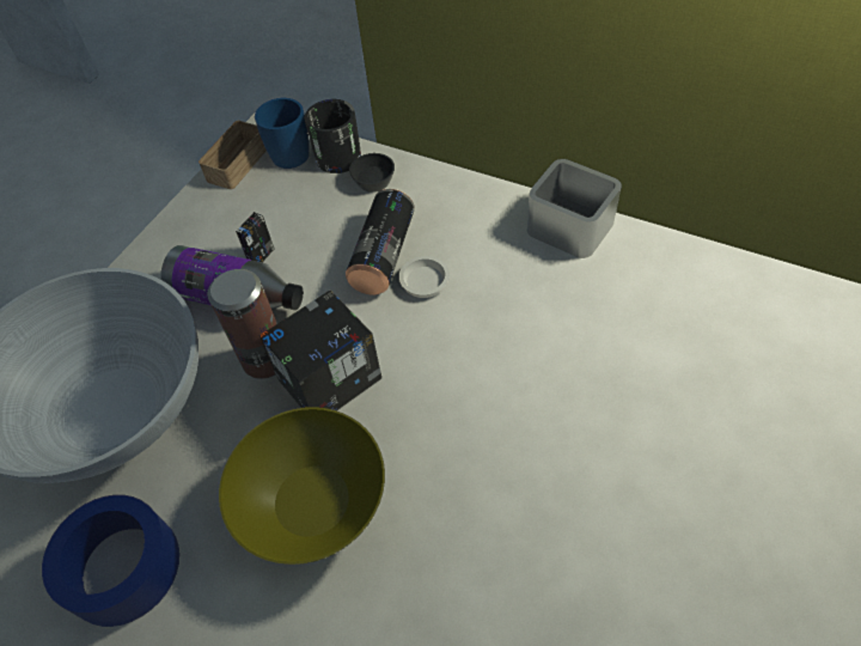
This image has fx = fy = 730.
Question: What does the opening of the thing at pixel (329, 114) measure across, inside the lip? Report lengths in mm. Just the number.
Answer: 58

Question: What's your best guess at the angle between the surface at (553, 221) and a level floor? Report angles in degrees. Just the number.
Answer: 90

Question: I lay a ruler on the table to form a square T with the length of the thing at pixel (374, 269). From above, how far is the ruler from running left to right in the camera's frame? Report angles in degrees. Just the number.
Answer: 18

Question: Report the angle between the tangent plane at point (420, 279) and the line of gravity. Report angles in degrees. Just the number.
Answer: 90

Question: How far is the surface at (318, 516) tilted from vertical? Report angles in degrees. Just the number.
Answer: 90

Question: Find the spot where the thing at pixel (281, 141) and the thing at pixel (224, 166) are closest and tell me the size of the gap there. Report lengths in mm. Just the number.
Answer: 7

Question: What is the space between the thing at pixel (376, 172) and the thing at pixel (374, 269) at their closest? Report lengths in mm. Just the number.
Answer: 35

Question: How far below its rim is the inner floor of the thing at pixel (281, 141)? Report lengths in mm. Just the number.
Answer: 70

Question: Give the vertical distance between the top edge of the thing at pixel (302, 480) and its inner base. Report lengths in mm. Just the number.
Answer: 47

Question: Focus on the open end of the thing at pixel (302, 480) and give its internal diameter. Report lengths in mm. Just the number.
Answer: 152

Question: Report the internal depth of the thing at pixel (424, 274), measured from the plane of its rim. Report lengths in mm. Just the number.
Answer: 10

